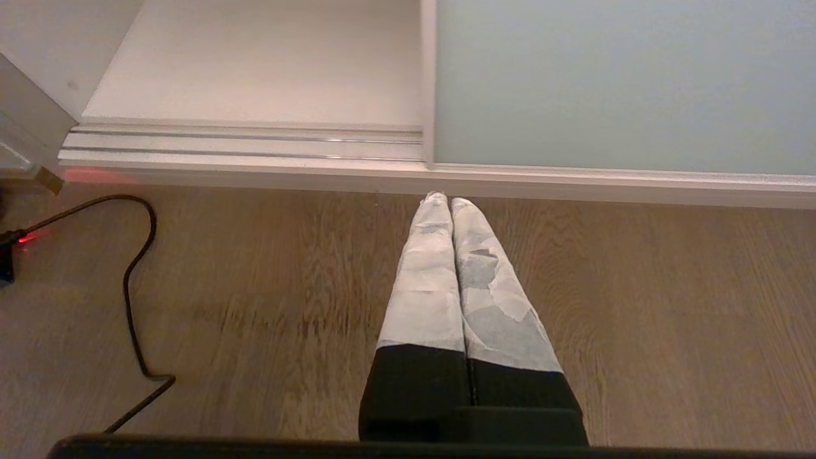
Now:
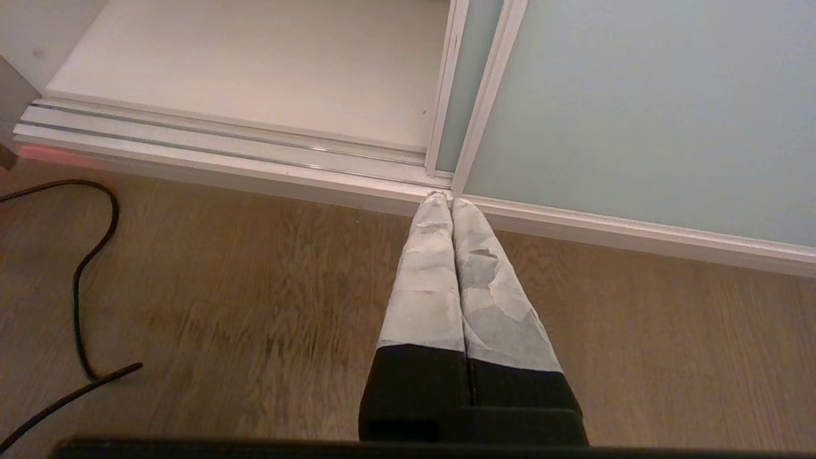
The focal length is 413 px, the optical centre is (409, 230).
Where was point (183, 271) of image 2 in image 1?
[219, 267]
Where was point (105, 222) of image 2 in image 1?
[145, 230]
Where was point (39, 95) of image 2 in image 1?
[77, 123]
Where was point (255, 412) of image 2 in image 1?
[298, 389]
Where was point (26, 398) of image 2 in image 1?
[94, 392]
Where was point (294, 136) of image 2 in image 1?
[308, 131]
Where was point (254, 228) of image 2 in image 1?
[280, 221]
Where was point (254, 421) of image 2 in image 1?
[298, 397]
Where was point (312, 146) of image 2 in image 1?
[326, 138]
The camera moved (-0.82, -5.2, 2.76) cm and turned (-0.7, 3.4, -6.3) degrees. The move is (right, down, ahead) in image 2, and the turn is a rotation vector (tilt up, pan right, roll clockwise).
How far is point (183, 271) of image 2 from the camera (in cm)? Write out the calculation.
In image 1: (219, 267)
Lens distortion: small
Corrected for the turn = (219, 267) rotated by (0.7, -3.4, 6.3) degrees = (186, 240)
Disparity in y = 240 - 271 = -31 px
Pixels from centre = 240 - 230 = 10 px
Depth = (focal length × move down - pixels from centre × move ahead) / disparity = (413 × (-5.2) - 10 × 2.76) / (-31) = (-2147.6 - 27.6) / (-31) = -2175.2 / (-31) = 70.2 cm
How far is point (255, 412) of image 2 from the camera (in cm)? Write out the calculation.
In image 1: (298, 389)
Lens distortion: small
Corrected for the turn = (298, 389) rotated by (0.7, -3.4, 6.3) degrees = (255, 372)
Disparity in y = 372 - 412 = -40 px
Pixels from centre = 372 - 230 = 142 px
Depth = (focal length × move down - pixels from centre × move ahead) / disparity = (413 × (-5.2) - 142 × 2.76) / (-40) = (-2147.6 - 391.92) / (-40) = -2539.52 / (-40) = 63.5 cm
